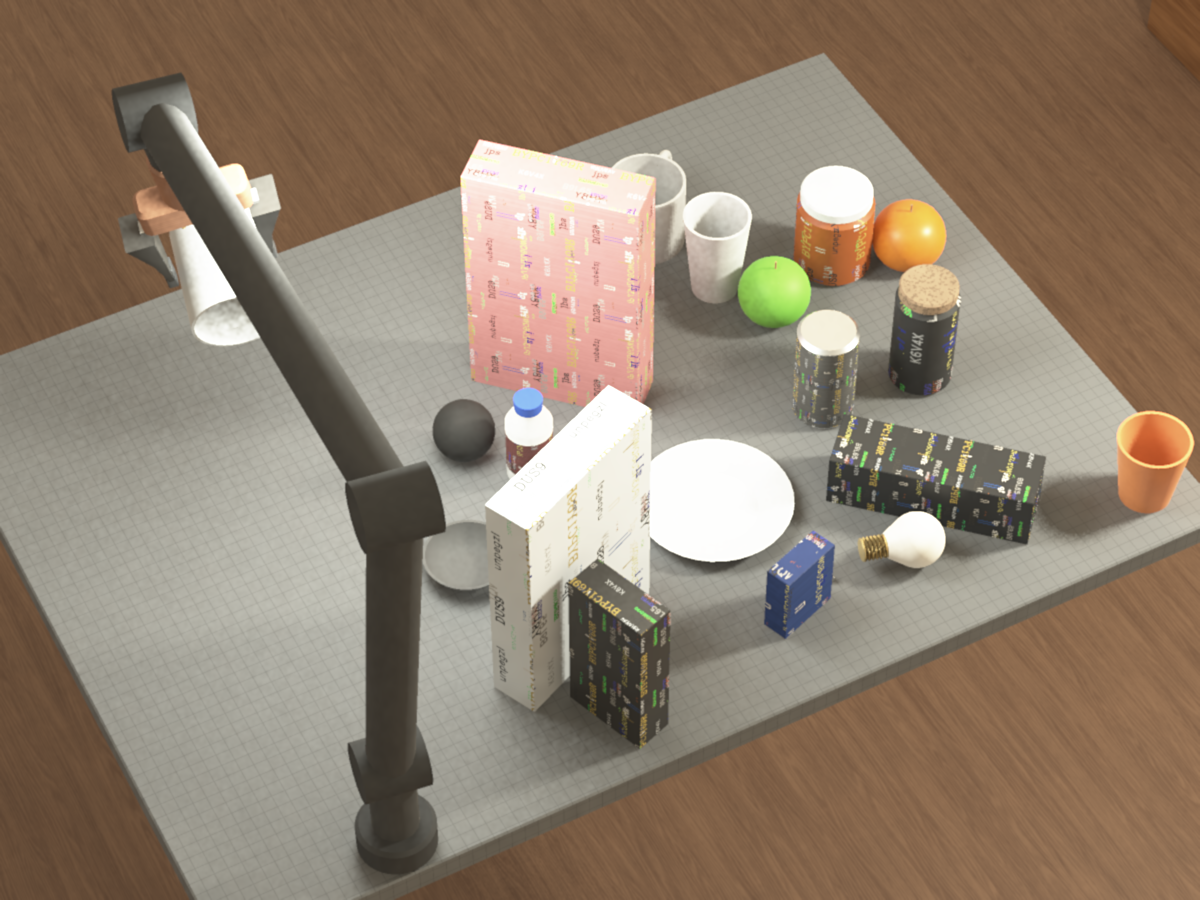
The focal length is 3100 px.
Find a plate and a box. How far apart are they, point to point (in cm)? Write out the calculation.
Plate: at (718, 500), depth: about 324.1 cm
Box: at (558, 274), depth: about 319.2 cm
Difference across the image: about 28.7 cm
Depth difference = 324.1 - 319.2 = 4.9 cm
Total distance = sqrt(difference across the image^2 + depth difference^2) = sqrt(28.7^2 + 4.9^2) = 29.1 cm
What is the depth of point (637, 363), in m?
3.25
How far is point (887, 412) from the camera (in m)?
3.33
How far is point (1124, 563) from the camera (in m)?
3.19
